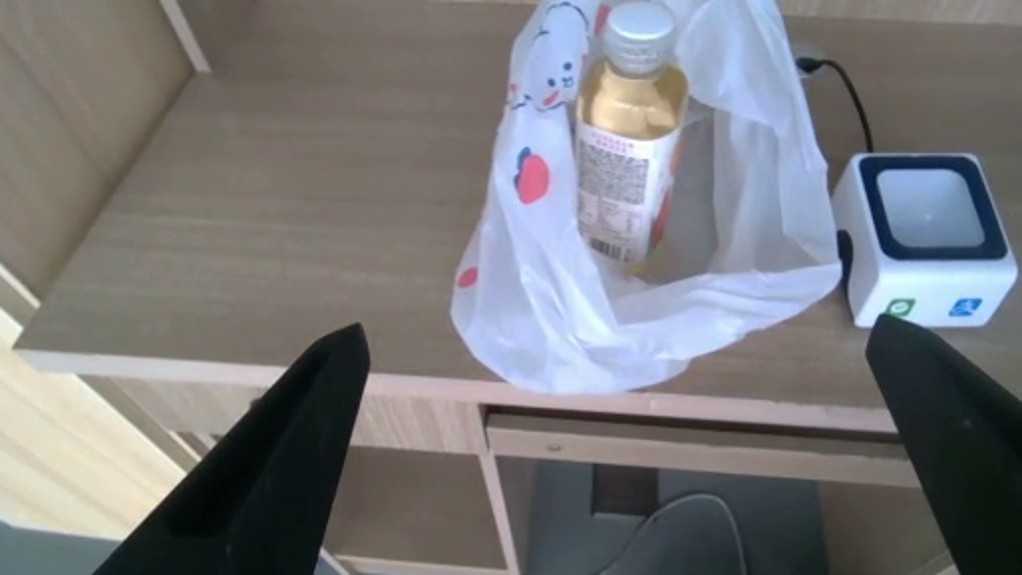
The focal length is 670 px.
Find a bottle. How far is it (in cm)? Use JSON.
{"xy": [631, 98], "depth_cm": 36.8}
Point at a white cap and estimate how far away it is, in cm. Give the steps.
Position in the image: (631, 56)
Endpoints: (603, 38), (675, 38)
Span in the image = 675 − 603 = 72 px
True span ≈ 3.8 cm
Distance = focal length × true span / span in the image = 670 × 3.8 / 72 = 35.4 cm
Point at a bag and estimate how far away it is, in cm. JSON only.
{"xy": [579, 329], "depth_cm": 34.8}
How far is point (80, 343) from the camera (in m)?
0.45
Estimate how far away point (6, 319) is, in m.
0.49
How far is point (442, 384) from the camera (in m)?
0.43
